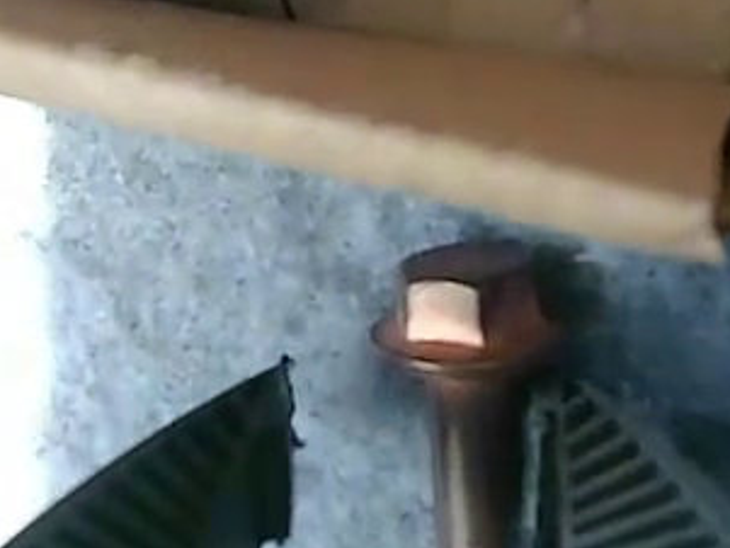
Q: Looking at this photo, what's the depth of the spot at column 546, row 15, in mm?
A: 107 millimeters.
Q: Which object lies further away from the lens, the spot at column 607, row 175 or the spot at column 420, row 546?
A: The spot at column 420, row 546.
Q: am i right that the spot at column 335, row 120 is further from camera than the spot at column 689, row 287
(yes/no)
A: No.
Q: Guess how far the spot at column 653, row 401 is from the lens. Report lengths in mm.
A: 115 millimeters.
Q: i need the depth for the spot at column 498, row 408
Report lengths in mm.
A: 112 millimeters.
